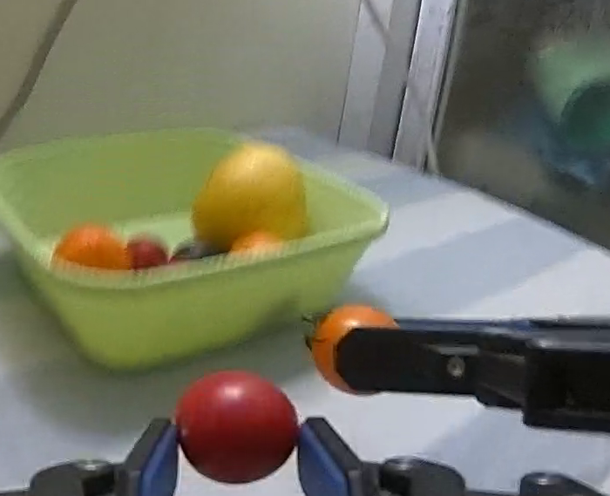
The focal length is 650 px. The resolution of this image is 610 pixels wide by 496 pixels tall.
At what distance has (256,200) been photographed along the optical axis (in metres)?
0.320

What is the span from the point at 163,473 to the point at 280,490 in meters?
0.105

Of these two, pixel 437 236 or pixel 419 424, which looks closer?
pixel 419 424

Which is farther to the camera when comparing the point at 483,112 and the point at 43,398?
the point at 483,112

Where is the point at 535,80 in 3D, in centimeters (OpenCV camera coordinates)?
(23.5, -17.1, 61.9)

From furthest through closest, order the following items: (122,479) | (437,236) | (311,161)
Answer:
(311,161)
(437,236)
(122,479)

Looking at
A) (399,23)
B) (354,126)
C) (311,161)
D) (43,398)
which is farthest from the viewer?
(354,126)

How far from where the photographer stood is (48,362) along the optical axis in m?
0.258

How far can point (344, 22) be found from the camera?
66.7cm

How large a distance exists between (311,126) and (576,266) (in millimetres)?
353

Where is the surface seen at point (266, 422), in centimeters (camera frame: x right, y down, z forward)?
(-0.8, 3.9, 14.2)

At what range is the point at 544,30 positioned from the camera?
0.595 metres

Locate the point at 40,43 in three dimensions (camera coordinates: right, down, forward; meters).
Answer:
(-0.196, -0.158, 0.447)

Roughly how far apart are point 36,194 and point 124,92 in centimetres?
19.5

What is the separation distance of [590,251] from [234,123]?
34.6 centimetres

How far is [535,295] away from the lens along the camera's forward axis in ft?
1.251

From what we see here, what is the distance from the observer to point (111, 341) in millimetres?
252

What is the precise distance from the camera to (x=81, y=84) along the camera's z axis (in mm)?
488

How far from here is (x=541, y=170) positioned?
645mm

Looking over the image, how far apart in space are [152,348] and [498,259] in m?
0.249

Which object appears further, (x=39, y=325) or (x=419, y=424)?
(x=39, y=325)

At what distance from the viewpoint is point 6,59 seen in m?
0.432

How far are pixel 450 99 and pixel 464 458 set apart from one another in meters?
0.519
